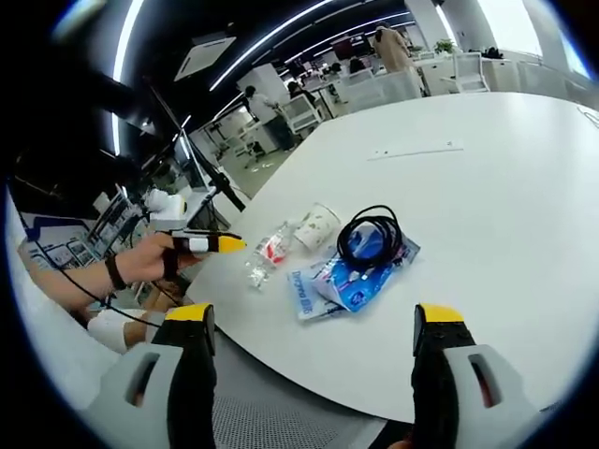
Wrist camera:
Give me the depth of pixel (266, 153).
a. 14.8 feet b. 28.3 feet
a

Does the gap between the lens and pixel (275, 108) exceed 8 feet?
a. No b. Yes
b

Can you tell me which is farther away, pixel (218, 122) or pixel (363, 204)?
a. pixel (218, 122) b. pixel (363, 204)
a

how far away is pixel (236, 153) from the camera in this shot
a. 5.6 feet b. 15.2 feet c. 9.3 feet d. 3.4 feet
b

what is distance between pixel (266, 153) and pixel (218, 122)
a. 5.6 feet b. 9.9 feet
a

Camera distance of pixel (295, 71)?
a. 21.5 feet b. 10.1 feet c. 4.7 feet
b

